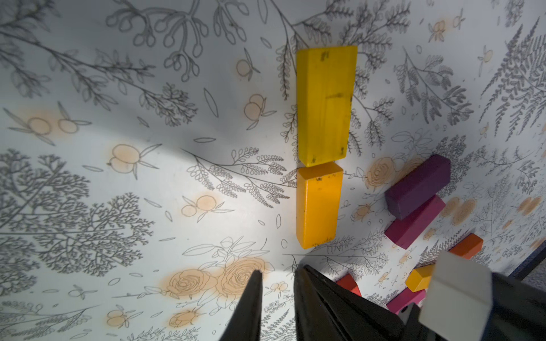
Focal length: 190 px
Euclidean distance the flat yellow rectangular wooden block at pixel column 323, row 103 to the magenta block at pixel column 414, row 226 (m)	0.17
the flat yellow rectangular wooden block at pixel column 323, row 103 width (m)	0.03
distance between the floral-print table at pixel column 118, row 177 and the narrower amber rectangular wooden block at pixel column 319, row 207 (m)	0.12
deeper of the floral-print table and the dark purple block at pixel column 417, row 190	dark purple block
